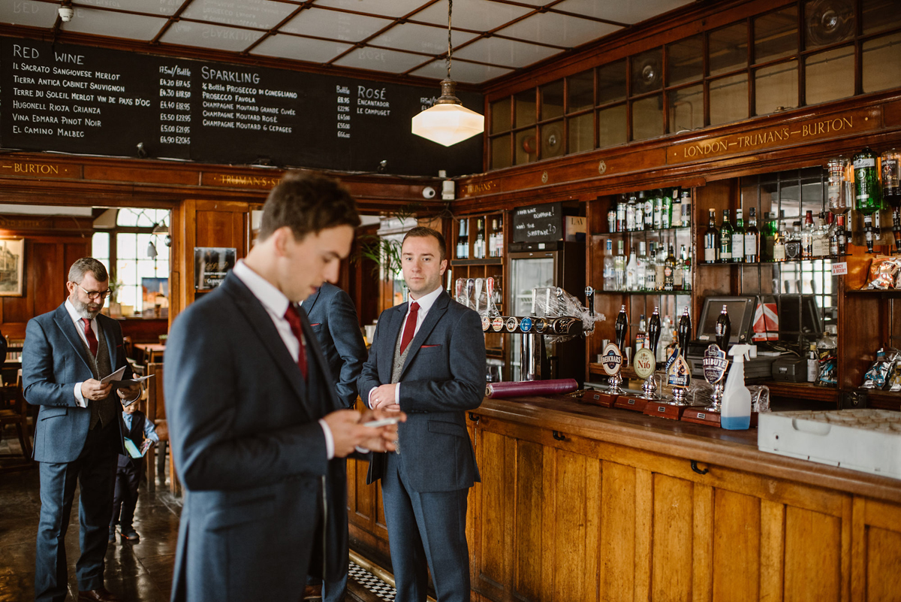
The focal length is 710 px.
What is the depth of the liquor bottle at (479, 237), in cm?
696.9
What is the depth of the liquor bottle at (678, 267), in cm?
536.7
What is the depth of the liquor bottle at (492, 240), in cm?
677.3
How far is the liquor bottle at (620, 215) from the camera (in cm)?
570.3
